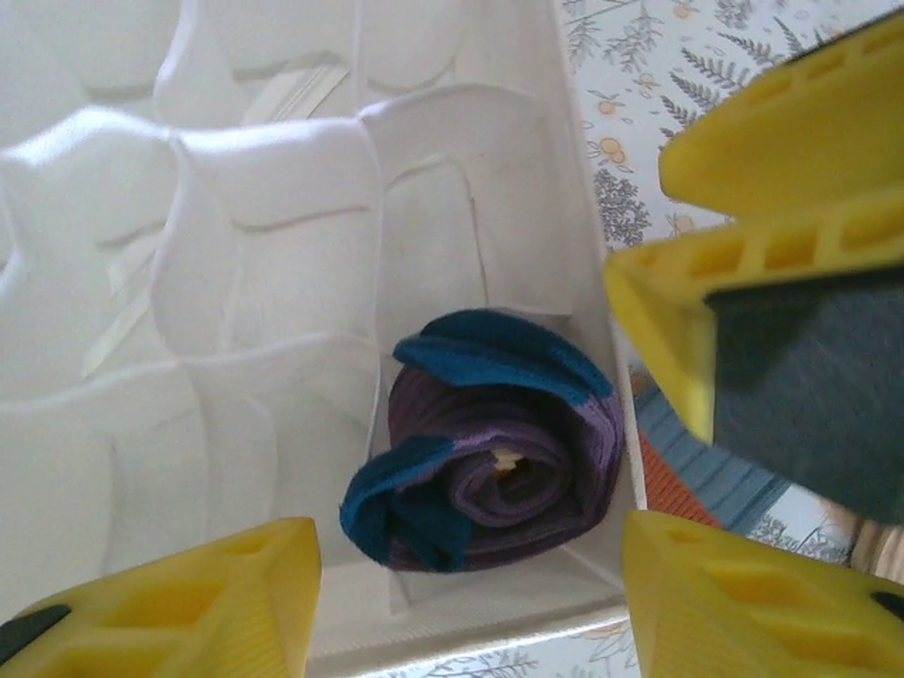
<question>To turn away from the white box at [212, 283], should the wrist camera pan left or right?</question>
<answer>Right</answer>
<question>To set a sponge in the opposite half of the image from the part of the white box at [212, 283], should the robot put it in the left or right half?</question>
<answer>Right</answer>
